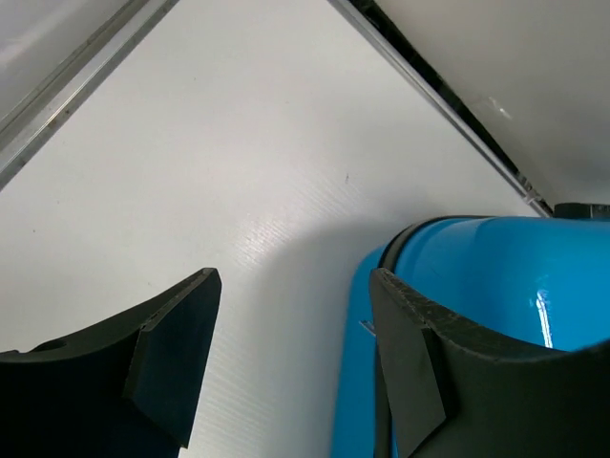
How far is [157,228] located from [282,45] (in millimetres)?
220

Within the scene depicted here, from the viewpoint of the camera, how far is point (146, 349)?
0.084 m

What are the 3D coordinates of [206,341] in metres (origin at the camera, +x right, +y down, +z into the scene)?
(-0.035, 0.040, 0.133)

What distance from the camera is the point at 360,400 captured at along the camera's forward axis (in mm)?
316

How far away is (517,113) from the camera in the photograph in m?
0.452

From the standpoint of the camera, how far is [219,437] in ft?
1.054

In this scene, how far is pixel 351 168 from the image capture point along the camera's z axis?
1.319 ft

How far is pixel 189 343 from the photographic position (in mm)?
113

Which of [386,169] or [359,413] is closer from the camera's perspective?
[359,413]

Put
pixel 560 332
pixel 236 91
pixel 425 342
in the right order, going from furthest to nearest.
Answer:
pixel 236 91 > pixel 560 332 > pixel 425 342

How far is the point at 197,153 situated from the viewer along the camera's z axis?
13.08 inches

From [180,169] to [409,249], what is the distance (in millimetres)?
202

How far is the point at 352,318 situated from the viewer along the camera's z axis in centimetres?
36.7

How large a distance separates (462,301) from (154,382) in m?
0.193

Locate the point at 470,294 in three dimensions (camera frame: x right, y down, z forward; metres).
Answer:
(0.100, 0.039, 0.226)

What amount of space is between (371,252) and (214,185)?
172 millimetres

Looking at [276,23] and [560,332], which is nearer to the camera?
[560,332]

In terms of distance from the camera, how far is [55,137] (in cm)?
28.6

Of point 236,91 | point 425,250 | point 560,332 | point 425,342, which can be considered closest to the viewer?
point 425,342

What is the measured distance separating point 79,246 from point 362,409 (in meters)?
0.261

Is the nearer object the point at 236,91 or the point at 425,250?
the point at 425,250

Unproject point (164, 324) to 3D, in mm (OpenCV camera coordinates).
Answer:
(-35, 24, 94)
